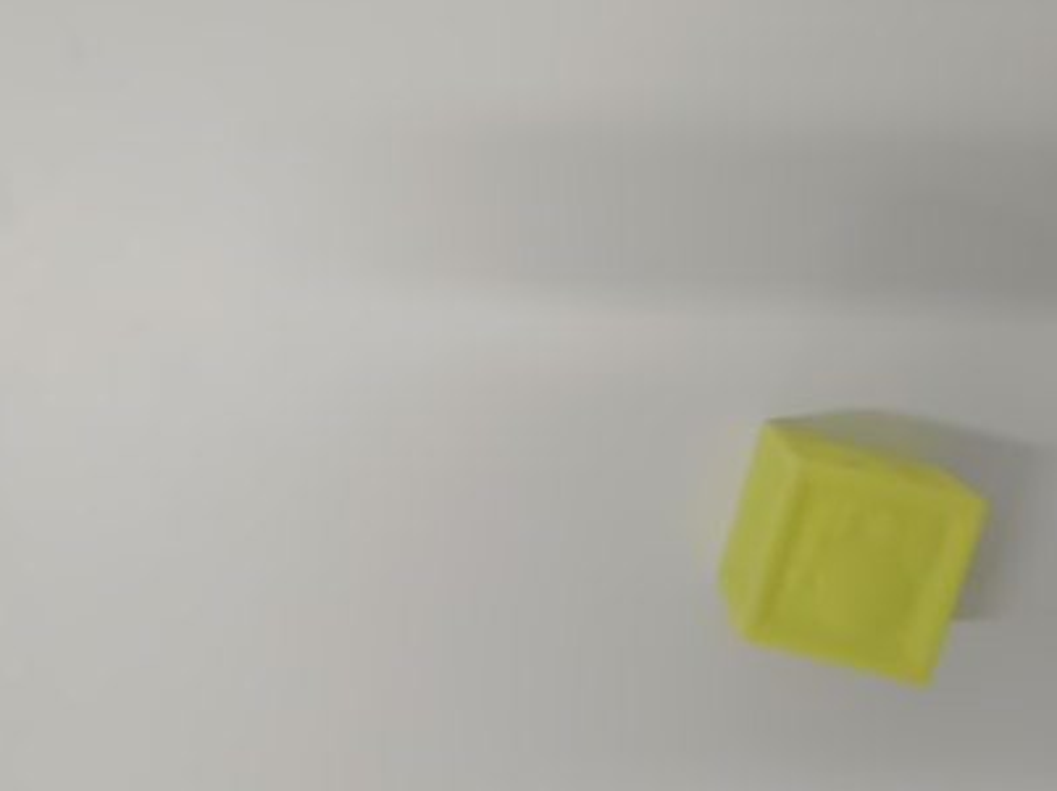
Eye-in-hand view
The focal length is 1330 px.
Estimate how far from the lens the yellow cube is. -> roughly 36.1 cm
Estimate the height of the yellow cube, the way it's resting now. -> roughly 5.2 cm
